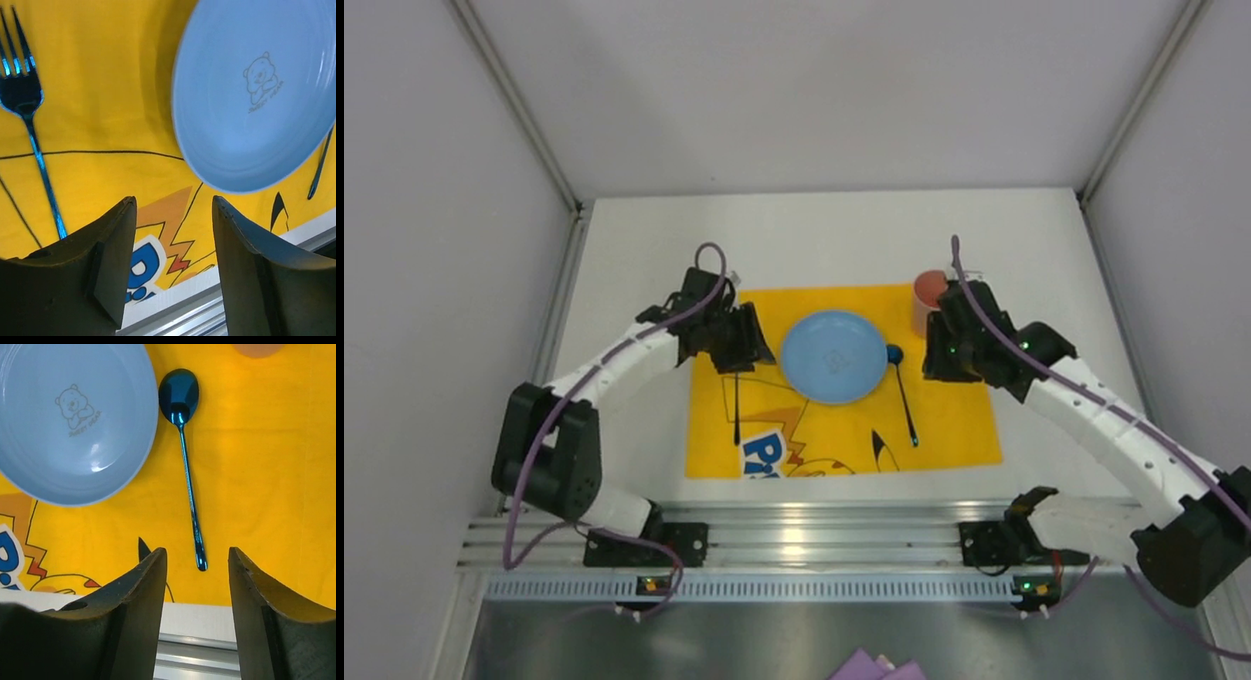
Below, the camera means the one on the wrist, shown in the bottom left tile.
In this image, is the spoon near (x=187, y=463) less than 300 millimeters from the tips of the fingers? yes
